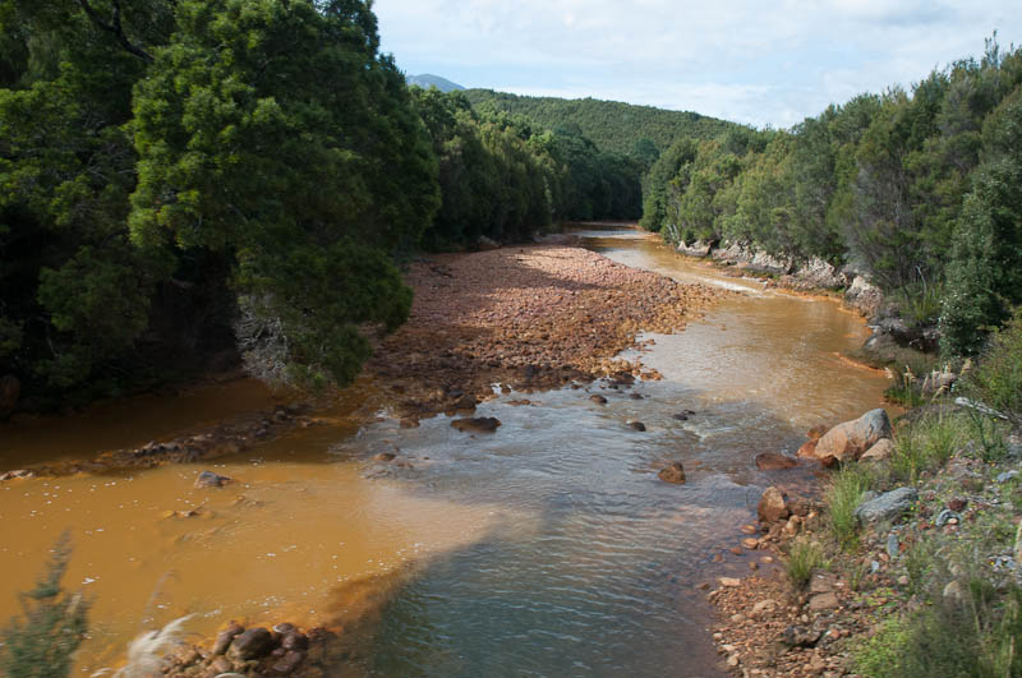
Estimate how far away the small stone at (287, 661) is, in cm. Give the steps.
Edges: (277, 674), (301, 651)
Real size ≈ 30.7 cm
Size in pixels = √((301 − 277)² + (674 − 651)²) = 33 px
Focal length ≈ 690 px
Depth = focal length × real size / size in pixels = 690 × 30.7 / 33 = 641.9 cm
